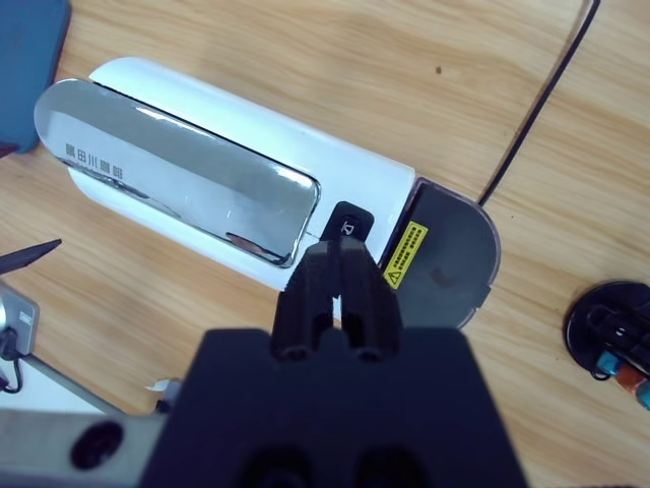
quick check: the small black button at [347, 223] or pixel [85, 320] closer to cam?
the small black button at [347, 223]
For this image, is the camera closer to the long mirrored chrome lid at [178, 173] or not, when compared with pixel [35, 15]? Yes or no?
yes
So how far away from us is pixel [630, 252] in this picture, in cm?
about 32 centimeters
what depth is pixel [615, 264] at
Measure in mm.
about 324 millimeters
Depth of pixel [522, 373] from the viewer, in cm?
about 36 centimeters
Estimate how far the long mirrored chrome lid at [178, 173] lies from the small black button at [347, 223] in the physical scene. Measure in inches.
about 4 inches
